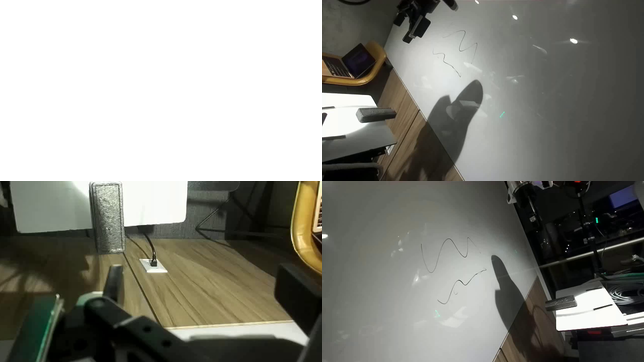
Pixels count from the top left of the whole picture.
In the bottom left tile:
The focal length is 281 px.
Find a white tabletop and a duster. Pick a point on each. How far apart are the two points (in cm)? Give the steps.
White tabletop: pixel (155, 184), depth ≈ 49.0 cm
Duster: pixel (108, 218), depth ≈ 47.1 cm
Gap in the image plane ≈ 9.9 cm
Depth gap = 49.0 − 47.1 = 1.9 cm
Straight-line distance = √(gap in the image plane² + depth gap²) = √(9.9² + 1.9²) = 10.1 cm
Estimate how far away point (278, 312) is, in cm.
86.8
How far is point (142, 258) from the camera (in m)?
1.238
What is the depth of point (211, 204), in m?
1.652
